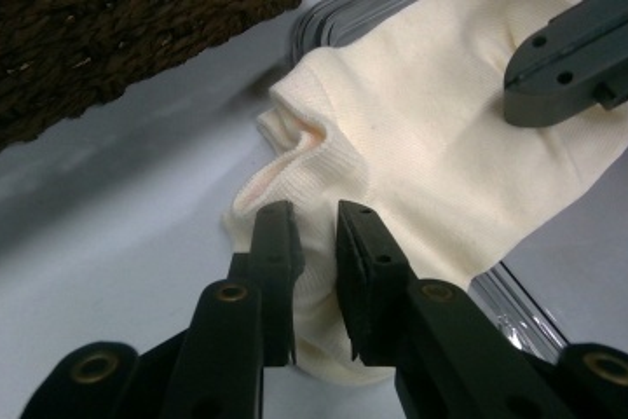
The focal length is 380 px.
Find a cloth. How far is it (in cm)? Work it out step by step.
Location: (391, 137)
Edges: (312, 53), (502, 258)
Apparent span = sqrt((502 - 312)**2 + (258 - 53)**2) = 280 px
Physical span ~ 7.7 cm
Distance = focal length * physical span / apparent span = 380 * 7.7 / 280 = 10.4 cm
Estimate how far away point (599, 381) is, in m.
0.046
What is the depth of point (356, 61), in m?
0.110
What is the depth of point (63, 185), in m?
0.111
